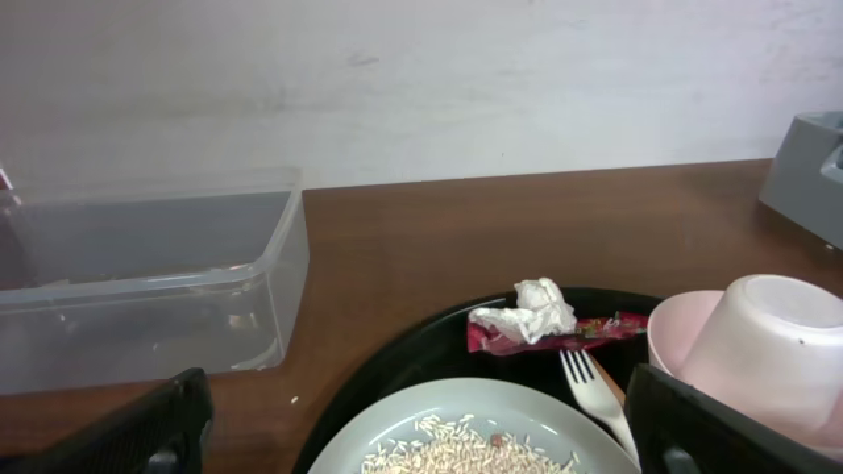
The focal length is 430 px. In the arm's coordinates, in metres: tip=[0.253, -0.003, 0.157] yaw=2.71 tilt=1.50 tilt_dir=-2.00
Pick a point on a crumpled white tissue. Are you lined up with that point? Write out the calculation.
Crumpled white tissue: at (535, 310)
Spot straight below the gripper: below the image
Gap right in the image: about 0.077 m
Gap up in the image: about 0.183 m
Image right, in the arm's axes = (cos(yaw), sin(yaw)) = (cos(2.71), sin(2.71)) = (-0.908, 0.418)
Image up, in the arm's axes = (-sin(yaw), cos(yaw)) = (-0.418, -0.908)
Move = gap right * image right + gap up * image up = 0.077 * (-0.908, 0.418) + 0.183 * (-0.418, -0.908) = (-0.146, -0.134) m
New position = tip + move = (0.253, -0.003) + (-0.146, -0.134) = (0.107, -0.137) m
Length of the move = sqrt((-0.146)^2 + (-0.134)^2) = 0.198 m
Lined up (within 0.02 m)? 0.198 >= 0.02, so no
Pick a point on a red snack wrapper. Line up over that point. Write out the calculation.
Red snack wrapper: at (609, 328)
Spot straight below the gripper: below the image
Gap right in the image: about 0.129 m
Gap up in the image: about 0.170 m
Image right, in the arm's axes = (cos(yaw), sin(yaw)) = (cos(2.71), sin(2.71)) = (-0.908, 0.418)
Image up, in the arm's axes = (-sin(yaw), cos(yaw)) = (-0.418, -0.908)
Move = gap right * image right + gap up * image up = 0.129 * (-0.908, 0.418) + 0.170 * (-0.418, -0.908) = (-0.188, -0.100) m
New position = tip + move = (0.253, -0.003) + (-0.188, -0.100) = (0.065, -0.103) m
Length of the move = sqrt((-0.188)^2 + (-0.100)^2) = 0.213 m
Lined up before moving (within 0.02 m)? 0.213 >= 0.02, so no
